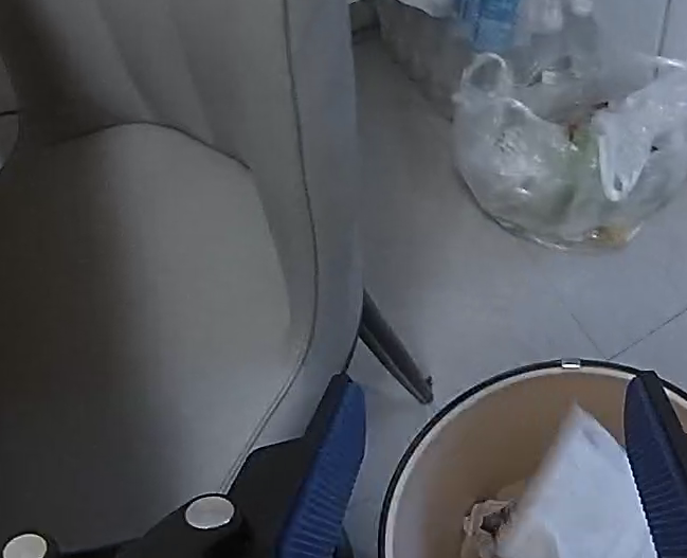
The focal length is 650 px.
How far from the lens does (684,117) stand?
680mm

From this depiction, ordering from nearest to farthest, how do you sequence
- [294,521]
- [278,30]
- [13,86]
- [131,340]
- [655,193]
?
1. [294,521]
2. [278,30]
3. [131,340]
4. [13,86]
5. [655,193]

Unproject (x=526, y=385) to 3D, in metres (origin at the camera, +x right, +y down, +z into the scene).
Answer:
(0.121, 0.073, 0.422)

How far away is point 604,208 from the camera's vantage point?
81.8 centimetres

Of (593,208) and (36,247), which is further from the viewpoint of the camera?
(593,208)

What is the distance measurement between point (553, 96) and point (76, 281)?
67.4 centimetres

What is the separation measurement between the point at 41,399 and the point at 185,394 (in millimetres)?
130

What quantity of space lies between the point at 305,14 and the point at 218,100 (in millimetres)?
248

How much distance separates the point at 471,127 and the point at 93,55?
0.48 metres

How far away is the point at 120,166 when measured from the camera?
57.0 centimetres

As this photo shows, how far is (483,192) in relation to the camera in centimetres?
88.9

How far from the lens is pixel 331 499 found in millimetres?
98

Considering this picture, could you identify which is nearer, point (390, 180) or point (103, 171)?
point (103, 171)

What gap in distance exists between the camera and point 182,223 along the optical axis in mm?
519

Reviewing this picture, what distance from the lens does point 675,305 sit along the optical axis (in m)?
0.83

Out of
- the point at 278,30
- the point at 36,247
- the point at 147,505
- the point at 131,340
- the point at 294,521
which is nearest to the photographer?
the point at 294,521

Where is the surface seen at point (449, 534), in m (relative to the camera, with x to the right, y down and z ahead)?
(0.085, 0.227, 0.541)

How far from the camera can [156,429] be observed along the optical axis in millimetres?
438

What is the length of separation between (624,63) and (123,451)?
2.741 ft

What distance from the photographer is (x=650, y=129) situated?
700 millimetres

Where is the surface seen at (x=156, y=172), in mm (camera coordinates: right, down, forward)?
(-169, -90, 557)

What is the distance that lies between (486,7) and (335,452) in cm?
80.2

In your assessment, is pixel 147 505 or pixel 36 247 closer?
pixel 147 505
